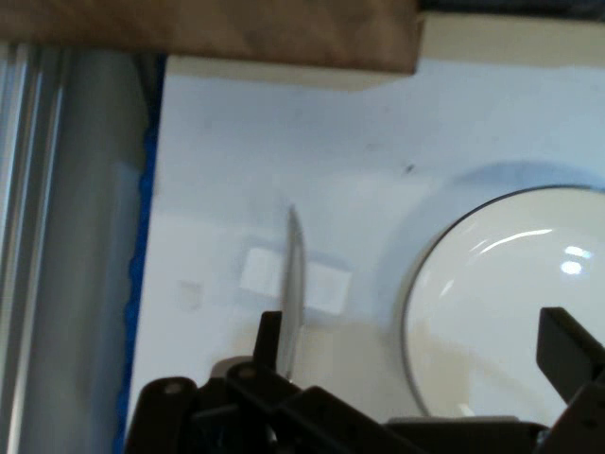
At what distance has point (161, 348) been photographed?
421 millimetres

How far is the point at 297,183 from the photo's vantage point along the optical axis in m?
0.409

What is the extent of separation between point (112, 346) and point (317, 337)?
350mm

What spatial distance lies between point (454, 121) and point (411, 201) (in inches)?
2.41

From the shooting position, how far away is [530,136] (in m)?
0.375

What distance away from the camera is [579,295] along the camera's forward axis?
0.356 m

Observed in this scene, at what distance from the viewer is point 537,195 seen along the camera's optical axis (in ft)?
1.150

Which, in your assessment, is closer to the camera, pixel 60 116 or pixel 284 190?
pixel 284 190

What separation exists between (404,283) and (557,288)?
0.094 metres

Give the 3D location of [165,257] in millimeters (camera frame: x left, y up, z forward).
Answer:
(102, -23, 427)

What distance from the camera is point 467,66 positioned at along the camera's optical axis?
389 mm

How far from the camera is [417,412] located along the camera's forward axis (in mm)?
377

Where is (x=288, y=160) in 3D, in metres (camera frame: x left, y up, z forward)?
(0.010, 0.048, 0.413)

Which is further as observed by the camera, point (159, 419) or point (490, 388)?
point (490, 388)

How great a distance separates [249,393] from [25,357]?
451 mm

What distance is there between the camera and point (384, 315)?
0.386 m

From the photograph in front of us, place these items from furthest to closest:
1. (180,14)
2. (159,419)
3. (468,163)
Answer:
(468,163) > (180,14) > (159,419)

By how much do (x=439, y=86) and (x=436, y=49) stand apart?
2.6cm

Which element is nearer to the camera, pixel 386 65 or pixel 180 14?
pixel 180 14

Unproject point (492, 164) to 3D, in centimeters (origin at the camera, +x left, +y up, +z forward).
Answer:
(-12.5, 4.1, 37.9)

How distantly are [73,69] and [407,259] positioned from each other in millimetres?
350

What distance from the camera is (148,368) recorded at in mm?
421

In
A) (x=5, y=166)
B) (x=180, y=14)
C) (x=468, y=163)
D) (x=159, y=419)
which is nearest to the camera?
(x=159, y=419)
